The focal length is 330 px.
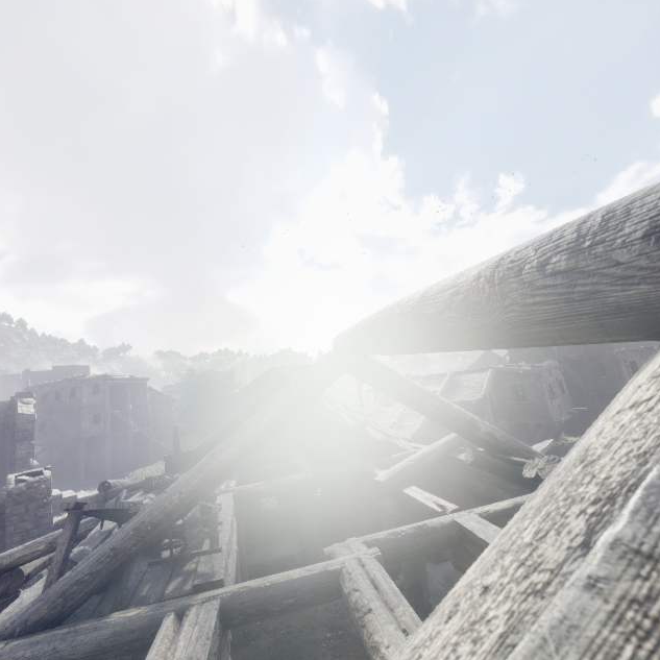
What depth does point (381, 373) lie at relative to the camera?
5.28m

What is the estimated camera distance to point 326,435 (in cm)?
1419

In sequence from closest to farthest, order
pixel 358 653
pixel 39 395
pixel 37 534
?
1. pixel 358 653
2. pixel 37 534
3. pixel 39 395

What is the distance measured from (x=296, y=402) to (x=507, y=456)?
3.33 m

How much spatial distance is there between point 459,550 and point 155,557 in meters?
5.08

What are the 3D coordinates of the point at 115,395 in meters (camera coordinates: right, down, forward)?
(-23.15, 7.15, 36.01)

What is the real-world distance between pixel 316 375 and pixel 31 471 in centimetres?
1596

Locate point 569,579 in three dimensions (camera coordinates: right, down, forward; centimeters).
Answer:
(32, 33, 44)

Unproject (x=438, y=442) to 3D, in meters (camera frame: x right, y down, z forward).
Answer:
(3.18, 3.32, 9.78)

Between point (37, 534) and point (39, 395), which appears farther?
point (39, 395)

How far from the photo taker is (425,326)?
199cm

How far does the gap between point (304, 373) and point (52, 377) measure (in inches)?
2090

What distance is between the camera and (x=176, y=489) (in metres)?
4.41

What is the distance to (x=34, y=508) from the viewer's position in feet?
42.6

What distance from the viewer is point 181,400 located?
52.8 meters

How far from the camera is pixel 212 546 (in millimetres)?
4955

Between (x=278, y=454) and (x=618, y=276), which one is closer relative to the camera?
(x=618, y=276)

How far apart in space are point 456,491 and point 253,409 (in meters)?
7.99

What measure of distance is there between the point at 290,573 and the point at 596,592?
5067 millimetres

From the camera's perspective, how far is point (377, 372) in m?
5.27

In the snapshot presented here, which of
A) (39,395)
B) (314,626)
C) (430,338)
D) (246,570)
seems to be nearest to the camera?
(430,338)

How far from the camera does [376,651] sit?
10.2 ft

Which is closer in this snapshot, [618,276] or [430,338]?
[618,276]
